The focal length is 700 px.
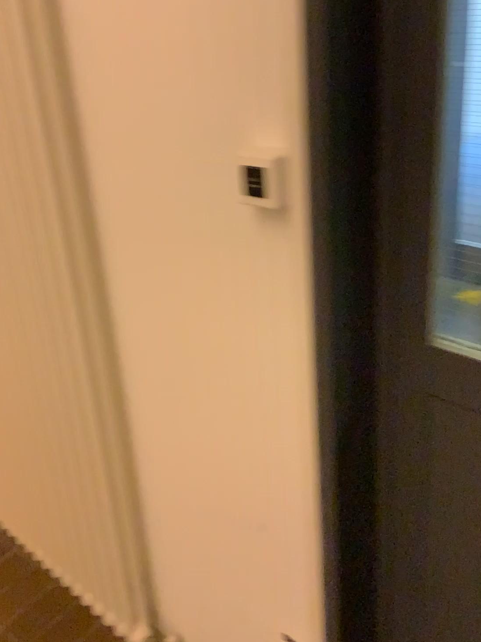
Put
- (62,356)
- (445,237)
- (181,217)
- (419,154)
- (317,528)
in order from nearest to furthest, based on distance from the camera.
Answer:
(419,154) < (445,237) < (181,217) < (317,528) < (62,356)

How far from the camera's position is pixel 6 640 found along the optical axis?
1876 millimetres

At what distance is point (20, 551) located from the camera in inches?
84.1

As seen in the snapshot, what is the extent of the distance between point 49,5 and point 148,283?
0.48 m

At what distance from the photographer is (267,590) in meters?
1.36

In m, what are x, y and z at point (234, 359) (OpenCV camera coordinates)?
(-0.01, 0.06, 1.15)

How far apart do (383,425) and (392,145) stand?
0.40 meters

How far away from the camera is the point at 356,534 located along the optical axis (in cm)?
124

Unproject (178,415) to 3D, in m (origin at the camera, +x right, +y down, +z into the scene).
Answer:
(-0.12, 0.18, 1.33)

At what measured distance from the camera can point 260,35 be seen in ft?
2.89

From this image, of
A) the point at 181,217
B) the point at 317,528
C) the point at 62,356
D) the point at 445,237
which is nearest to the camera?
the point at 445,237

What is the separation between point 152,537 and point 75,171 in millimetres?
847

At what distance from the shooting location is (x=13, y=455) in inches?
71.7

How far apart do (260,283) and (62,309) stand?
1.68ft

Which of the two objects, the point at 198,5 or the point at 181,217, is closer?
the point at 198,5

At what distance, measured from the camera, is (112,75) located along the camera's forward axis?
1.08 m

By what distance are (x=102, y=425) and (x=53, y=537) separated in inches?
20.6

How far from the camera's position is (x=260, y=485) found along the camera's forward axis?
1232 mm

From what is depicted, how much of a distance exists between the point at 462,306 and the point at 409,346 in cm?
9

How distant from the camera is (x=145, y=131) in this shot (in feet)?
3.57

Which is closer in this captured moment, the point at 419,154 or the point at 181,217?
the point at 419,154

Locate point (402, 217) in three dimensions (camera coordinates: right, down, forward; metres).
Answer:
(0.21, -0.13, 0.90)
